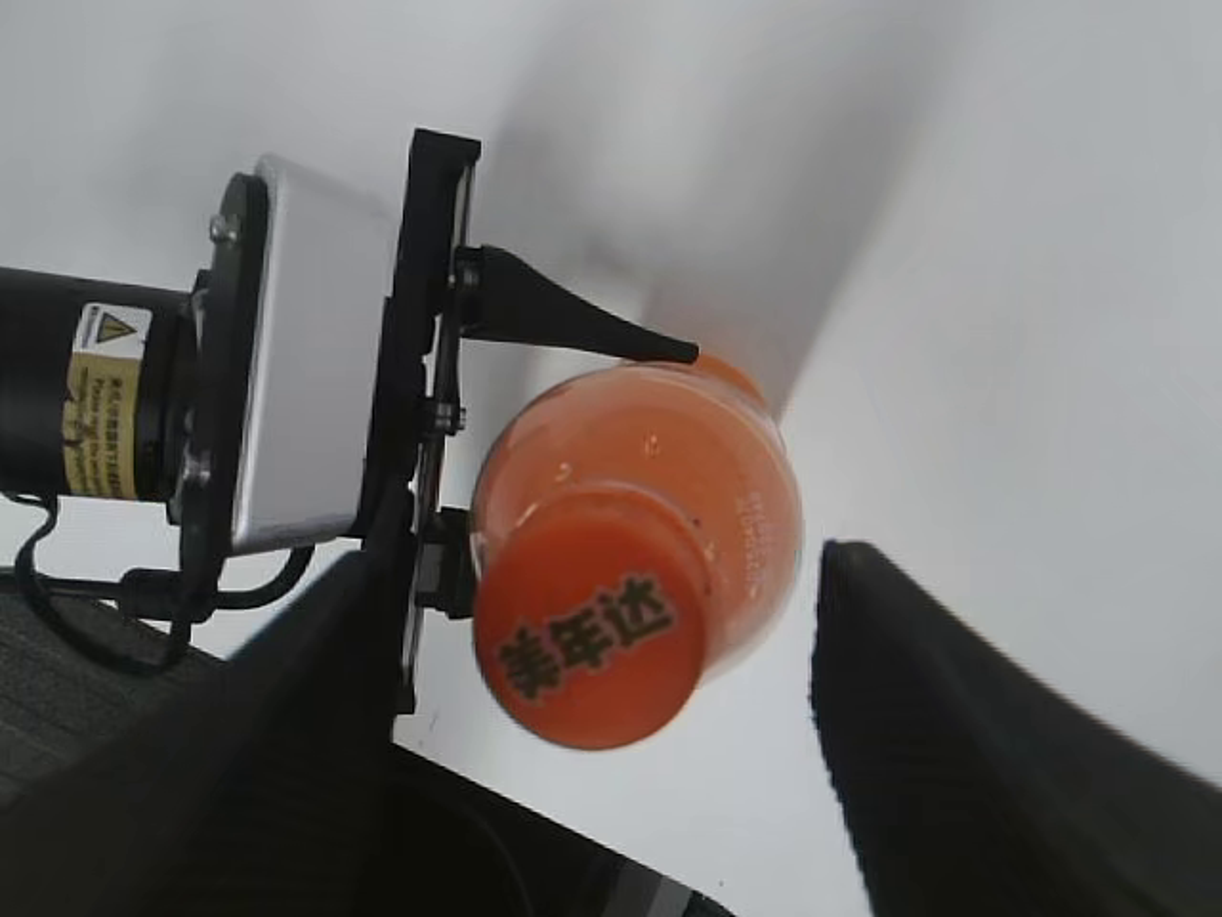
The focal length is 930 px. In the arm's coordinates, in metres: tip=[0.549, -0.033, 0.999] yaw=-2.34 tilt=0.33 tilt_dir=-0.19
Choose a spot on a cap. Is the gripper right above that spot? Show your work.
Cap: pixel (590, 642)
Spot straight below the gripper: (606, 620)
Error right in the image ~ -0.001 m
Error up in the image ~ 0.001 m
Image right, in the arm's axes = (cos(yaw), sin(yaw)) = (cos(-2.34), sin(-2.34)) = (-0.696, -0.718)
Image up, in the arm's axes = (-sin(yaw), cos(yaw)) = (0.718, -0.696)
Move = error right * image right + error up * image up = -0.001 * (-0.696, -0.718) + 0.001 * (0.718, -0.696) = (0.001, 0.000) m
Target = tip + move = (0.549, -0.033) + (0.001, 0.000) = (0.550, -0.033) m
Distance to move = sqrt(0.001**2 + 0.000**2) = 0.001 m
Lined up (within 0.02 m)? 0.001 < 0.02, so yes
